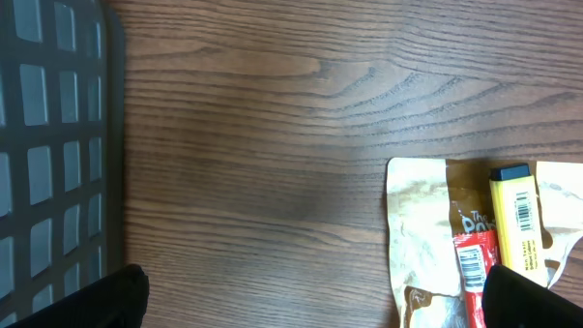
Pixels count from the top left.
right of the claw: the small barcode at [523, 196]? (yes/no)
yes
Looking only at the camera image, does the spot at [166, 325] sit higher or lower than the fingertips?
lower
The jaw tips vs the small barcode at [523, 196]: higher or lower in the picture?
lower
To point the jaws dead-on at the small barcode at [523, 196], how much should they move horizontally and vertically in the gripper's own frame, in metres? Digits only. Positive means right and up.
[0.139, -0.031]
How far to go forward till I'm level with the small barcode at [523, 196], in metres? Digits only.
0.104
